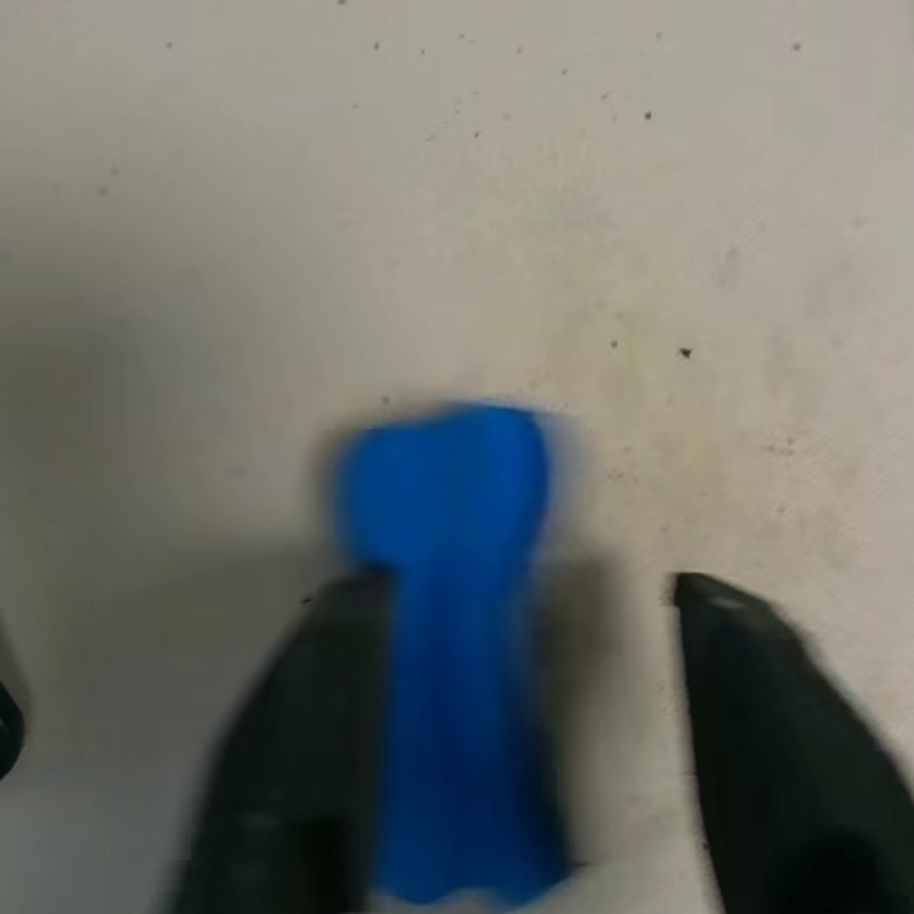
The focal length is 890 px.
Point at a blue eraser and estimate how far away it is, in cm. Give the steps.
Pixel: (441, 492)
Edge pixels: (442, 415), (458, 890)
Apparent size = √((458 - 442)² + (890 - 415)²) = 475 px
Physical size ≈ 7.4 cm
Distance from the camera = focal length × physical size / apparent size = 890 × 7.4 / 475 = 13.9 cm
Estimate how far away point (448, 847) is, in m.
0.137
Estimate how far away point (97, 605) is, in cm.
14.6
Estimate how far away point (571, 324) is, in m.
0.141
